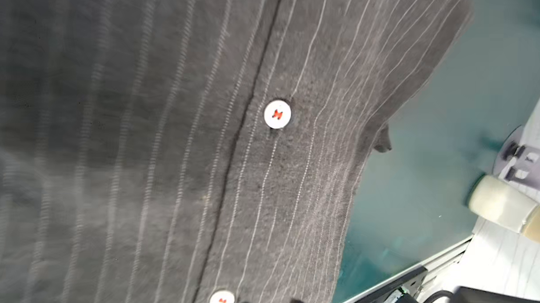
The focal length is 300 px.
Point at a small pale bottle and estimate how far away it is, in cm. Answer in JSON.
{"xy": [514, 211], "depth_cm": 43.5}
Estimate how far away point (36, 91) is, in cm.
8.4
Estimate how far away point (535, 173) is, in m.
0.454
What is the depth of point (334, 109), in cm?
15.2
